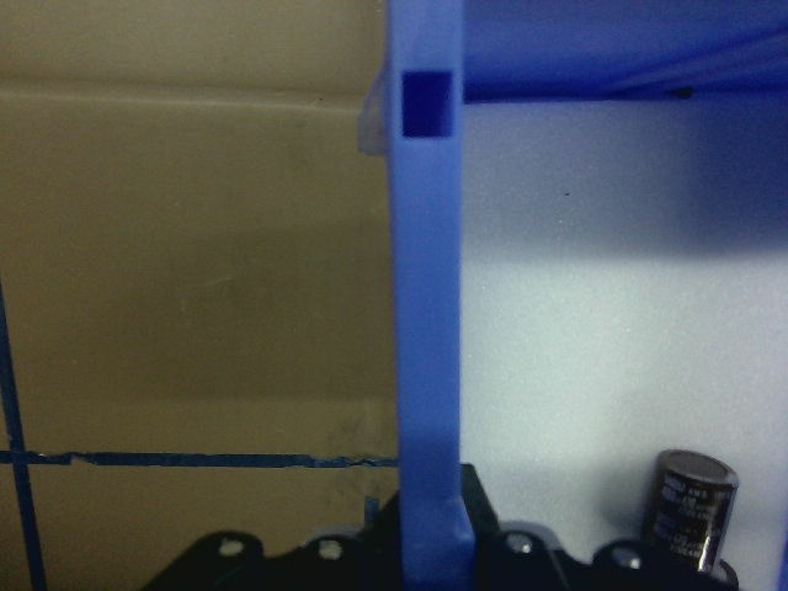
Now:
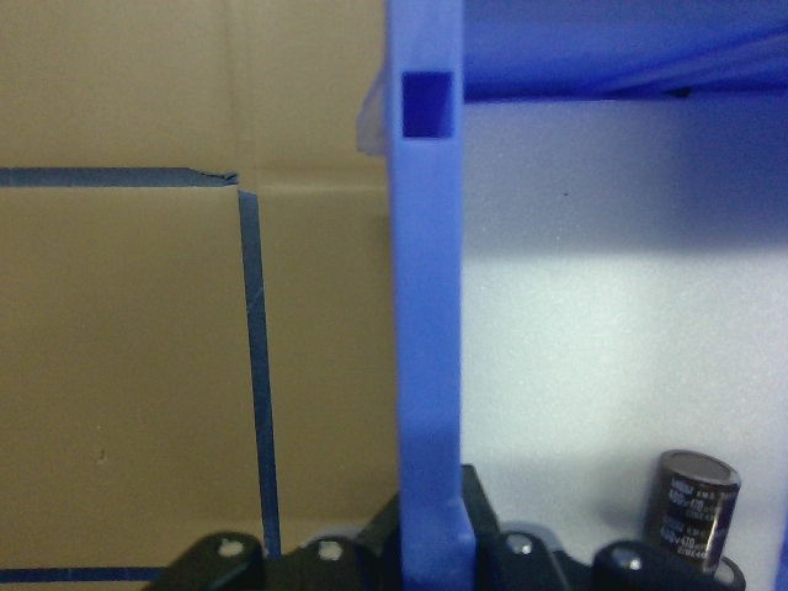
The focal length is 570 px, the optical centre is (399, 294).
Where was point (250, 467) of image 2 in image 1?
out of view
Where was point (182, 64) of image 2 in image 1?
out of view
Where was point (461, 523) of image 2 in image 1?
moved
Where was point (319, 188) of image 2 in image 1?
[34, 95]
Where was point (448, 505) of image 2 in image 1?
moved
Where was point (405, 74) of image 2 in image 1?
moved
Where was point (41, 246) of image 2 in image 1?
out of view
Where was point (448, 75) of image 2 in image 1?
moved
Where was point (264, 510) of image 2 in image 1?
[2, 399]
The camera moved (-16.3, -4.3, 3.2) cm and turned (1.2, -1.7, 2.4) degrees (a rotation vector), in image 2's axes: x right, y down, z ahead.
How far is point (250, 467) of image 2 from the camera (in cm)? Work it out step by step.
Same point in image 1: out of view, so can't triangulate
Depth by eye ≈ 33.6 cm
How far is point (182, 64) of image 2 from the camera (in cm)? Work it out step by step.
Same point in image 1: out of view, so can't triangulate
Depth by eye ≈ 28.7 cm
